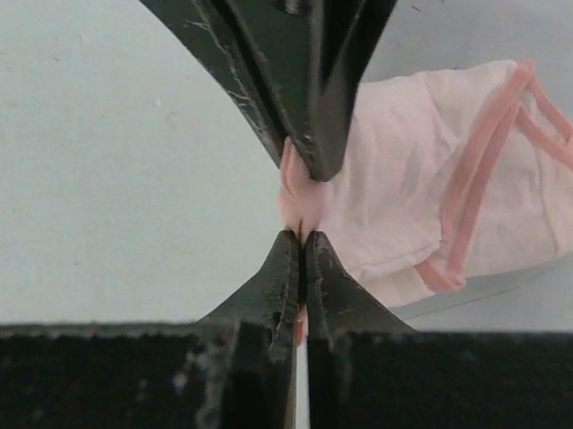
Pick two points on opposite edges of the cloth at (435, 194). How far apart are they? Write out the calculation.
Real size ≈ 10.1 cm
Opposite edges: (402, 77), (461, 287)
Size in pixels = sqrt((461 - 402)^2 + (287 - 77)^2) = 218 px
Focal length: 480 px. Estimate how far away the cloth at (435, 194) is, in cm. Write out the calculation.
Depth = focal length * real size / size in pixels = 480 * 10.1 / 218 = 22.2 cm
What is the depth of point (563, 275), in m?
0.280
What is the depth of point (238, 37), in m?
0.096
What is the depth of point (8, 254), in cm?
16.3
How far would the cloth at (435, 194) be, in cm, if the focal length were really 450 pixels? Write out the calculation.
Depth = focal length * real size / size in pixels = 450 * 10.1 / 218 = 20.8 cm
